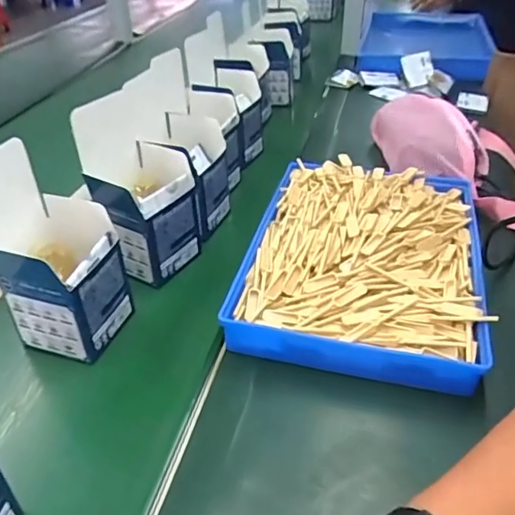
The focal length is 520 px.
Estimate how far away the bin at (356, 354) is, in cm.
55.9
